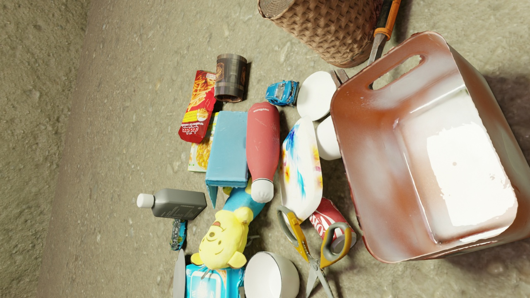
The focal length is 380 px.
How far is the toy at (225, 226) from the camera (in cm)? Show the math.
Opposite edges: (251, 179), (208, 269)
Physical span across the view: about 22.1 cm
Apparent span = sqrt((251 - 208)^2 + (269 - 179)^2) = 100 px
Distance = focal length * physical span / apparent span = 380 * 22.1 / 100 = 84.0 cm
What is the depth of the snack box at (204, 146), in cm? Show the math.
Opposite edges: (213, 113), (201, 172)
Physical span across the view: about 17.2 cm
Apparent span = sqrt((213 - 201)^2 + (172 - 113)^2) = 60 px
Distance = focal length * physical span / apparent span = 380 * 17.2 / 60 = 108.9 cm
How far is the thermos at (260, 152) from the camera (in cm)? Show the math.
Opposite edges: (262, 101), (262, 203)
Physical span across the view: about 21.4 cm
Apparent span = 203 - 101 = 102 px
Distance = focal length * physical span / apparent span = 380 * 21.4 / 102 = 79.7 cm
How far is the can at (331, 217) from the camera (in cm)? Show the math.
Opposite edges: (320, 202), (352, 246)
Physical span across the view: about 9.8 cm
Apparent span = sqrt((352 - 320)^2 + (246 - 202)^2) = 54 px
Distance = focal length * physical span / apparent span = 380 * 9.8 / 54 = 69.0 cm
